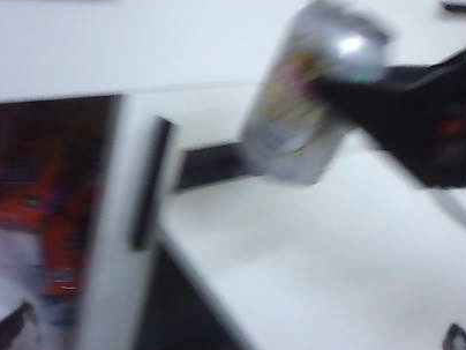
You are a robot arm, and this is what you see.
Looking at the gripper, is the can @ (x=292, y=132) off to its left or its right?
right
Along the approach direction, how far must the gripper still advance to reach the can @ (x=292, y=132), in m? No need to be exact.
0.22 meters
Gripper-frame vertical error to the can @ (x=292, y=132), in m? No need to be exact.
down 0.08 meters
